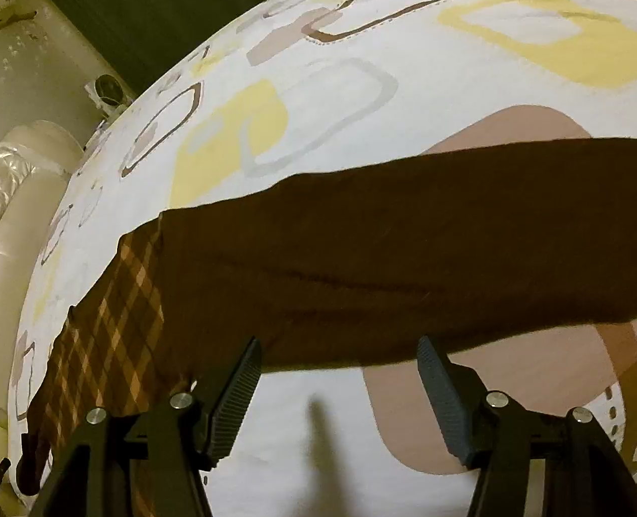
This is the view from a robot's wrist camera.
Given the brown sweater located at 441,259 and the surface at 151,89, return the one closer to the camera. The brown sweater located at 441,259
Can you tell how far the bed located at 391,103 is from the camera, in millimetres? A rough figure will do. Approx. 225 mm
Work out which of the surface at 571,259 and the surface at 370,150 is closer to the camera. The surface at 571,259
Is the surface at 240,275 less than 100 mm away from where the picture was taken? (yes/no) No
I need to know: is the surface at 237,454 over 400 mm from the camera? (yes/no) No
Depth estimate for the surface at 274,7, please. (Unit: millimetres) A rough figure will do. Approx. 780 mm
